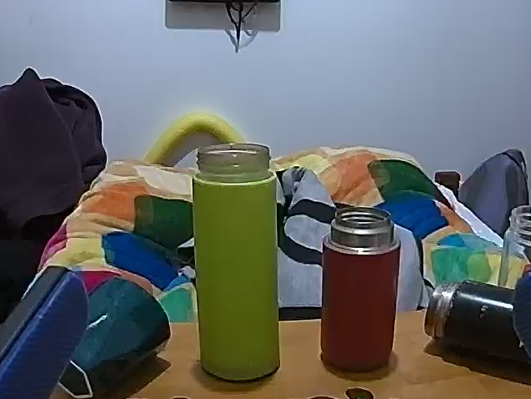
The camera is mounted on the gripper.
From the dark teal cup @ x=113, y=336, the spot where the tall green cup @ x=236, y=263 is lies, in the camera's frame, 0.090 m to the right, 0.055 m up and 0.022 m forward.
Horizontal move in the image needed to bring the shorter red cup @ x=359, y=290 to the tall green cup @ x=236, y=263: left.
the way the black cup @ x=476, y=320 has to move sideways to be horizontally centred in the shot: left.
